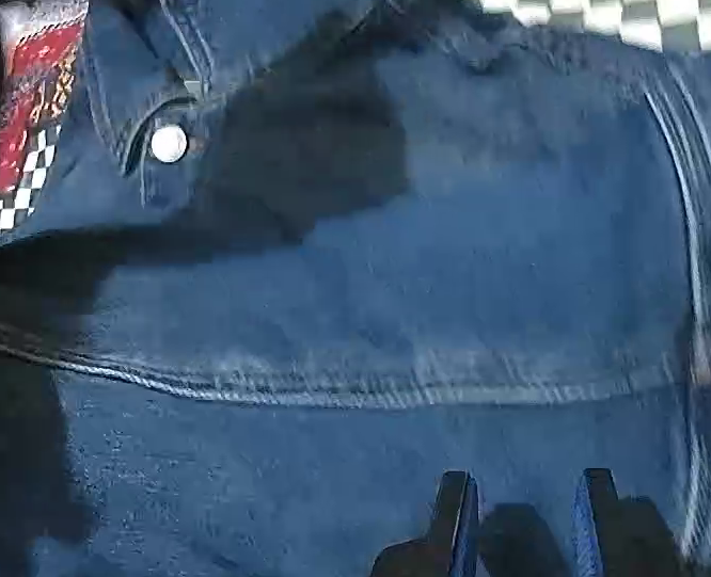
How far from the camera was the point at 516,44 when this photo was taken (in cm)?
22.1

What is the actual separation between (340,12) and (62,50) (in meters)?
0.435

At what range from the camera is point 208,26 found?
0.298 meters

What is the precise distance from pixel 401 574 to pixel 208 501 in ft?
0.318

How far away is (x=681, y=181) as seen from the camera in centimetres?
15.7

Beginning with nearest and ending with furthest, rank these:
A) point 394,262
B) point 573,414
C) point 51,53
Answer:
1. point 573,414
2. point 394,262
3. point 51,53

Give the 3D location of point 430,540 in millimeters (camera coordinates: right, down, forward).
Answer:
(10, 38, 94)

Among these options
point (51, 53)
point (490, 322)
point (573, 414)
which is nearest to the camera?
point (573, 414)

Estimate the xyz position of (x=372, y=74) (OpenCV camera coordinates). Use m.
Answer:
(0.004, -0.085, 0.252)

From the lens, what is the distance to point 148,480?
179mm

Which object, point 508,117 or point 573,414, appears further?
point 508,117

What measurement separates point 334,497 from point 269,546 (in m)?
0.022

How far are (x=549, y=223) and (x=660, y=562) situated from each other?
0.118 meters

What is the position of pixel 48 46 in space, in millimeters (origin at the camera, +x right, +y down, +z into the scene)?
(-323, -238, 581)

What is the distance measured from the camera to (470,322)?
17.4cm

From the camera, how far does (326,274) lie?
0.694ft

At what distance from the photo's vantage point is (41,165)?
1.550 ft

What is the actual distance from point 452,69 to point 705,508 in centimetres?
17.7

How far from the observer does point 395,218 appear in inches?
8.50

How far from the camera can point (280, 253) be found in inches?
8.94

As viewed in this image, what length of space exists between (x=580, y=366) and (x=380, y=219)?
0.092m

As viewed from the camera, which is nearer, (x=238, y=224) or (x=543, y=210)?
(x=543, y=210)

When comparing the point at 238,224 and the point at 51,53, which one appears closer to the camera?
the point at 238,224
